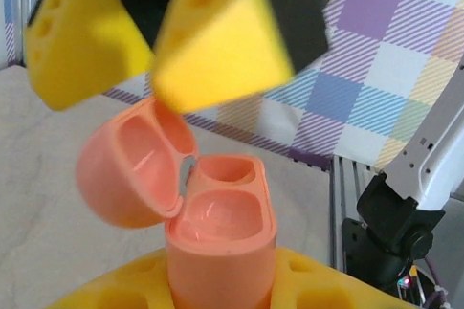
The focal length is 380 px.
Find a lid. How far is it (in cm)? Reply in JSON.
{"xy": [161, 144], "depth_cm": 8.4}
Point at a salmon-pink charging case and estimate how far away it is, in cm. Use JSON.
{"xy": [137, 180], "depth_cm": 6.4}
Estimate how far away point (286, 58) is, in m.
0.106
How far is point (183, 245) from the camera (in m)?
0.064
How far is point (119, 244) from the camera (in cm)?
46.6
